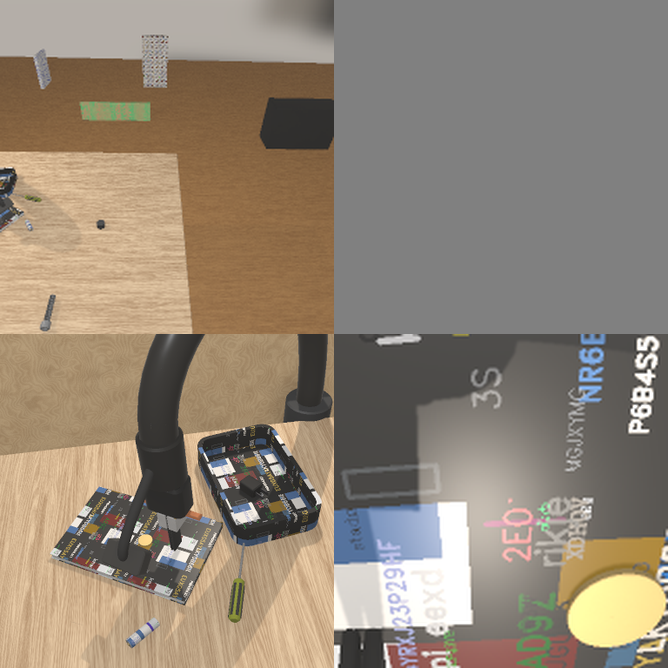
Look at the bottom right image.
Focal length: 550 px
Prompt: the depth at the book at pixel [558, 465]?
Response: About 0.098 m.

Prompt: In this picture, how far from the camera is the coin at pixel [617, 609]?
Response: About 0.116 m.

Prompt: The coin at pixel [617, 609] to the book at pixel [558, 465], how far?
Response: About 0.038 m.

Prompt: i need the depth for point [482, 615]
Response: About 0.117 m.

